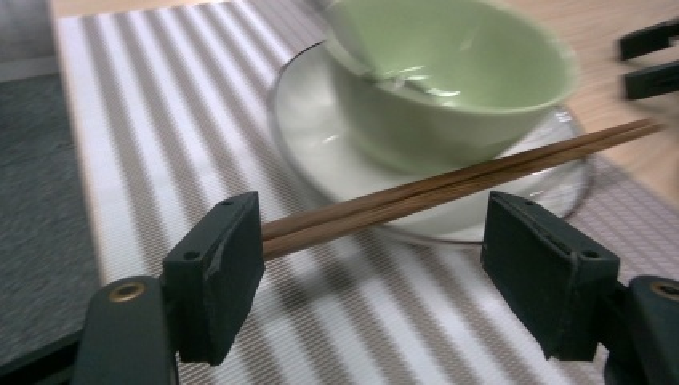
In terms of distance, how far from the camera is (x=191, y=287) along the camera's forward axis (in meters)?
0.066

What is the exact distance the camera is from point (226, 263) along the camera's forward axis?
7.5cm

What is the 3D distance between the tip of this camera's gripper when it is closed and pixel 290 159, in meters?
0.062

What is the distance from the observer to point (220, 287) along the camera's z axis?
71mm

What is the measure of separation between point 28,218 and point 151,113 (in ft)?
3.048

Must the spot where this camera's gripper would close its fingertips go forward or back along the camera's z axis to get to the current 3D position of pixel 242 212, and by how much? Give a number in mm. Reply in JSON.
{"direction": "back", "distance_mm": 27}

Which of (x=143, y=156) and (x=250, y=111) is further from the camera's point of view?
(x=250, y=111)

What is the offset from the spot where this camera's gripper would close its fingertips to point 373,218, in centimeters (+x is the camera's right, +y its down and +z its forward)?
(0.4, 0.4, 2.9)

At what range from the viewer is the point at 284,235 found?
13.1 centimetres

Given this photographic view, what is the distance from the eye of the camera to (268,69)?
26.2 cm

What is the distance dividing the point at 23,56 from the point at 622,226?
1.796 m

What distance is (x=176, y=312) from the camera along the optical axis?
0.216ft

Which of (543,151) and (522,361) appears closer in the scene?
(522,361)

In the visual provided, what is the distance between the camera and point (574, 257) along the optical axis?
0.220ft

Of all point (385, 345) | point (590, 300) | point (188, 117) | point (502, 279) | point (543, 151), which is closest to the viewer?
point (590, 300)

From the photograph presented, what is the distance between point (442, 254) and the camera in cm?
17.7

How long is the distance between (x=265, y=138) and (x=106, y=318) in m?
0.166

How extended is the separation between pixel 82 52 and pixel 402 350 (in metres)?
0.290

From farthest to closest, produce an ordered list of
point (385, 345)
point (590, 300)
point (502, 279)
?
point (385, 345)
point (502, 279)
point (590, 300)

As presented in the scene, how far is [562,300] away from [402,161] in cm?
10.7

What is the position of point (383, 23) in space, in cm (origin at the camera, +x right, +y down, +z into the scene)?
(2.5, -9.9, 20.4)

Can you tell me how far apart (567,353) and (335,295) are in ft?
0.328

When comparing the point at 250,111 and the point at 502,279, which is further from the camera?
the point at 250,111

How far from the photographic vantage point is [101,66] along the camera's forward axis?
24.1 cm

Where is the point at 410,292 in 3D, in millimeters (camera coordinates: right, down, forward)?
(33, 47, 162)

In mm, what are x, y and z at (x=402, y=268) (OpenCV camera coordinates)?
(30, 37, 169)

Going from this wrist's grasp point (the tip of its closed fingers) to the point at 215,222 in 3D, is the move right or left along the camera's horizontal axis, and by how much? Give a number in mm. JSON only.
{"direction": "left", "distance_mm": 38}
